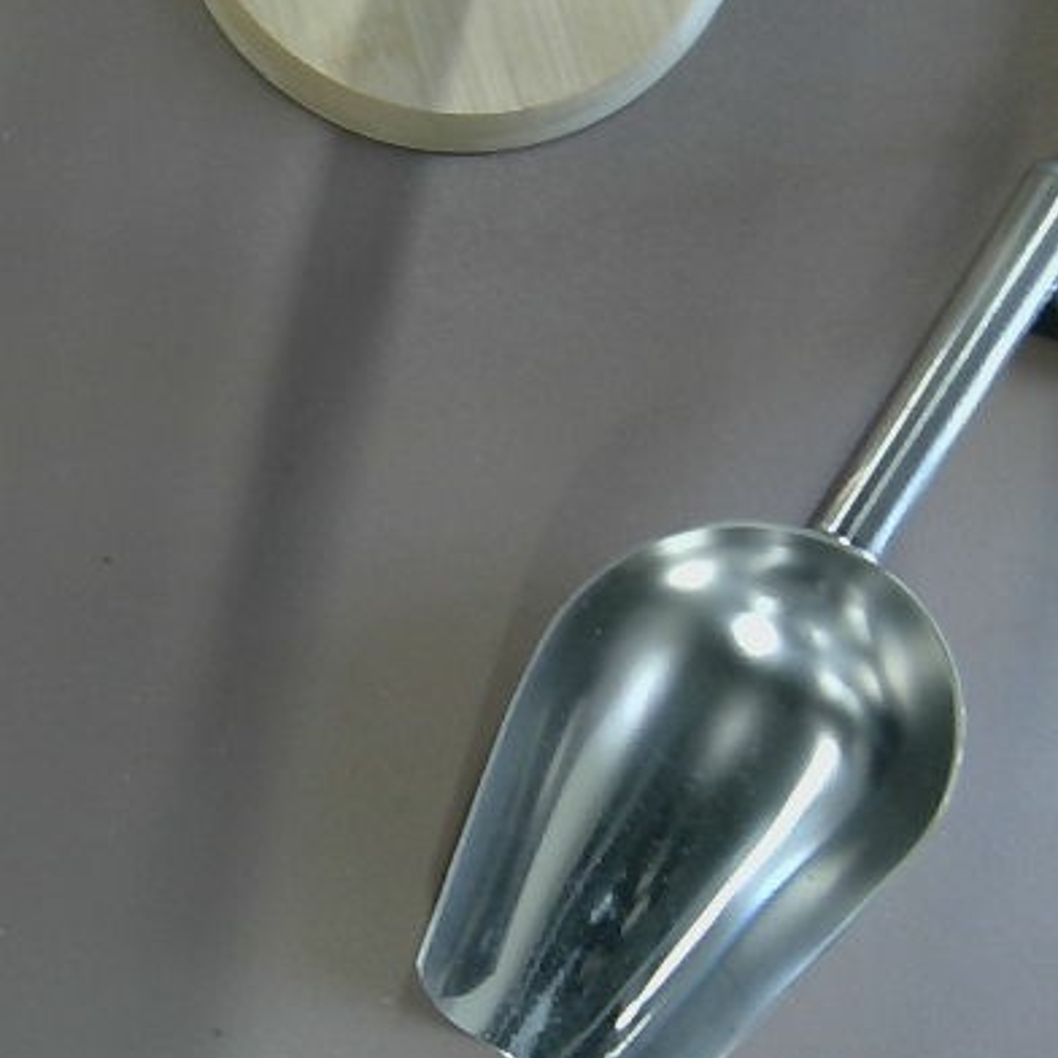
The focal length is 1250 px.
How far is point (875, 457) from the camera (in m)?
0.287
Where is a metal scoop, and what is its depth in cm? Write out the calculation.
Pixel: (727, 748)
Edges: (697, 532), (956, 757)
Size in the image = √((956 - 697)² + (757 - 532)²) = 343 px
Physical size ≈ 7.9 cm
Distance = focal length · physical size / size in the image = 1250 · 7.9 / 343 = 28.8 cm
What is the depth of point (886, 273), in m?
0.327
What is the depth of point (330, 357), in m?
0.322
